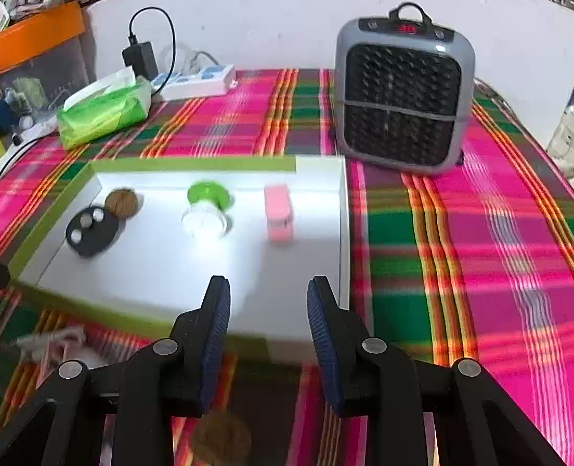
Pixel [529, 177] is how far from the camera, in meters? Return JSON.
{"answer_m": 0.264}
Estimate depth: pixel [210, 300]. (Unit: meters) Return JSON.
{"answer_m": 0.103}
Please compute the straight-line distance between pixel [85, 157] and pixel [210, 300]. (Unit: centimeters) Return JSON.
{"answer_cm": 34.7}
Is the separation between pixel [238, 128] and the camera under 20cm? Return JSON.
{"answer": false}
